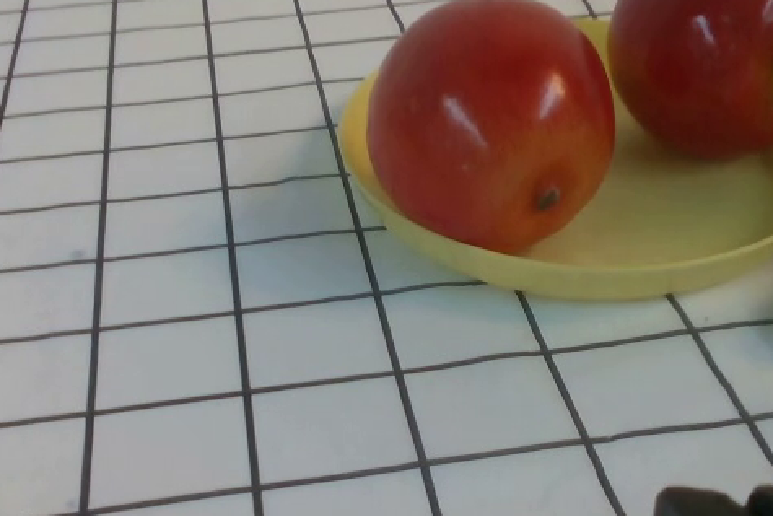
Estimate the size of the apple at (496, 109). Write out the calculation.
Physical size ~ 7.5 cm
Edges: (453, 239), (532, 2)
Apparent size = sqrt((532 - 453)**2 + (239 - 2)**2) = 250 px
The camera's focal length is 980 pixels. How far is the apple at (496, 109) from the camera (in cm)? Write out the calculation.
Depth = focal length * physical size / apparent size = 980 * 7.5 / 250 = 29.4 cm
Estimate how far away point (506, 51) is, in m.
0.288
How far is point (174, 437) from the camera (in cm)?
28.3
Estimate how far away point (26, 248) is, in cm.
35.4
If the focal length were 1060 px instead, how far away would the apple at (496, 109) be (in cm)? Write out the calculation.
Depth = focal length * physical size / apparent size = 1060 * 7.5 / 250 = 31.8 cm
